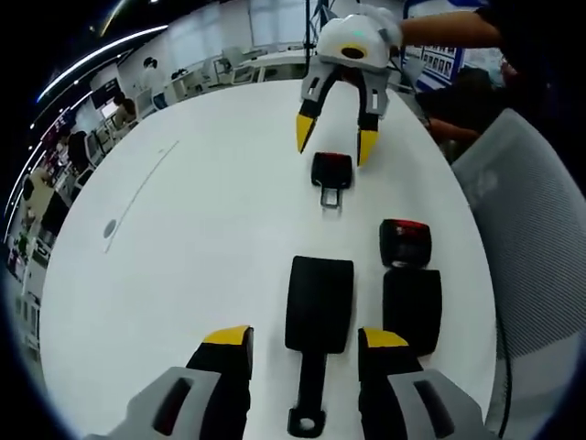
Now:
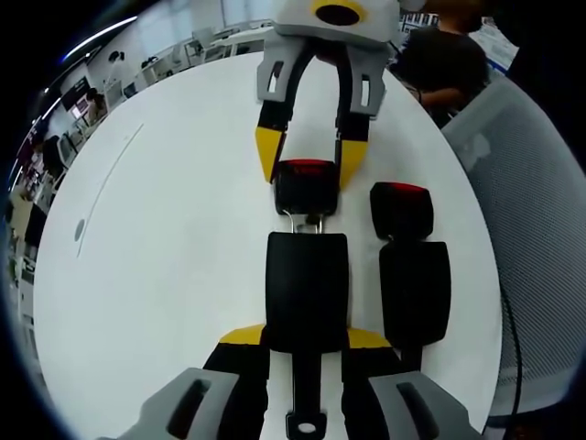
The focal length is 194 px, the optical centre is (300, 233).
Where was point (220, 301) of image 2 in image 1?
[246, 305]
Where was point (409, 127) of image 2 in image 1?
[423, 165]
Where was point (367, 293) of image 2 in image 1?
[370, 310]
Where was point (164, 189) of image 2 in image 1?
[201, 204]
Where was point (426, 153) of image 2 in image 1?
[435, 190]
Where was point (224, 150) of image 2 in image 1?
[258, 177]
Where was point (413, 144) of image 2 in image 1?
[424, 182]
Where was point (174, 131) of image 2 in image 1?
[211, 150]
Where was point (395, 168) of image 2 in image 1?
[405, 205]
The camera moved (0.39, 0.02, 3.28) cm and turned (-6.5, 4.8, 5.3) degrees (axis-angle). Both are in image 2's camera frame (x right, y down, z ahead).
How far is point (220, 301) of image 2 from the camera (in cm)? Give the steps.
Match in image 1: (246, 305)
Lens distortion: too large to triangulate
Estimated depth ≈ 13.1 cm
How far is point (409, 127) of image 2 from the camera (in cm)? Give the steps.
Match in image 1: (423, 165)
Lens distortion: too large to triangulate
Estimated depth ≈ 21.8 cm
